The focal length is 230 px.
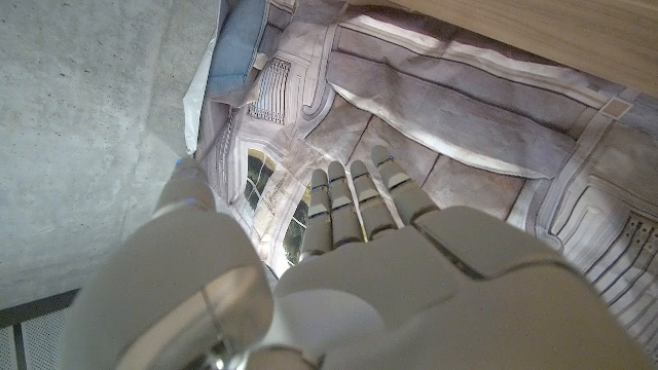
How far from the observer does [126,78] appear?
0.787 meters

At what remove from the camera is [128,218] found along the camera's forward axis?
1.078 m

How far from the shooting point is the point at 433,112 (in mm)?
524

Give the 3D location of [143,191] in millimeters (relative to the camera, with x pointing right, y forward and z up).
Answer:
(-830, 1052, -4)

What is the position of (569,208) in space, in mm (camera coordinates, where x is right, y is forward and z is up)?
(413, 386, -27)

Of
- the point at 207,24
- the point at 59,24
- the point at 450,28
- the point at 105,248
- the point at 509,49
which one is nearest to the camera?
the point at 509,49

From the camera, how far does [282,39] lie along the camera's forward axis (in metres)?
0.686

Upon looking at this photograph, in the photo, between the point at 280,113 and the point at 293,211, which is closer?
the point at 293,211

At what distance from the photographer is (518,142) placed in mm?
443

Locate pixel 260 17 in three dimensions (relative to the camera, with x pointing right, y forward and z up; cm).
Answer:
(-22.2, 80.2, 55.7)

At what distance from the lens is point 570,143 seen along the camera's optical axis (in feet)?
1.266

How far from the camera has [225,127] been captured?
0.910m

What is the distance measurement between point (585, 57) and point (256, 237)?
0.837 metres

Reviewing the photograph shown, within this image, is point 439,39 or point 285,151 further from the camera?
point 285,151

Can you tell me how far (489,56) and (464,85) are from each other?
0.203 feet

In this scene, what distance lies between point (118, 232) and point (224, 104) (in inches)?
30.47

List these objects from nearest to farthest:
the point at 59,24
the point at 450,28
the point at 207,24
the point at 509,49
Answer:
the point at 509,49, the point at 450,28, the point at 59,24, the point at 207,24

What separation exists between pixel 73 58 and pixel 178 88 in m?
0.282

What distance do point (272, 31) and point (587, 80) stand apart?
816 millimetres

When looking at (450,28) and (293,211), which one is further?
(293,211)

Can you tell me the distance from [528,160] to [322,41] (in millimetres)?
536

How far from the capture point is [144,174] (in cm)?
101.1

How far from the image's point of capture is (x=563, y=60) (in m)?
0.373
